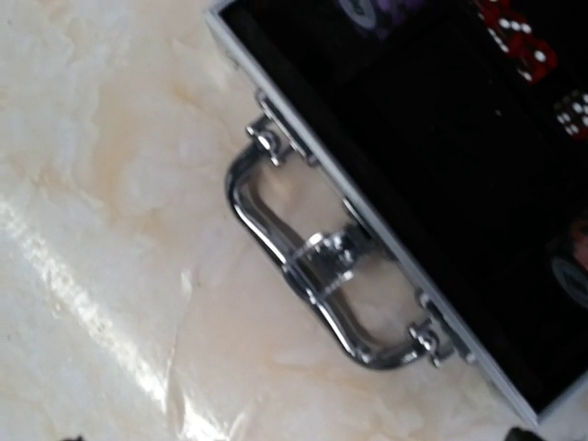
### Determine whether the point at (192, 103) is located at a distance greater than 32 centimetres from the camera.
No.

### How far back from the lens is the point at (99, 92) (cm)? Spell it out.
Twenty centimetres.

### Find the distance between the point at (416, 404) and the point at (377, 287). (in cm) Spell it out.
Six centimetres.

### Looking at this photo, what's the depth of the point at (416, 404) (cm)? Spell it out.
Nineteen centimetres.

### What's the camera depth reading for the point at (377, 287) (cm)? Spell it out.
Nineteen centimetres.

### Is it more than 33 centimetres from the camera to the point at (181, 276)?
No.

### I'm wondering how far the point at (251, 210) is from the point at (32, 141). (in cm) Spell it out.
Eleven centimetres.

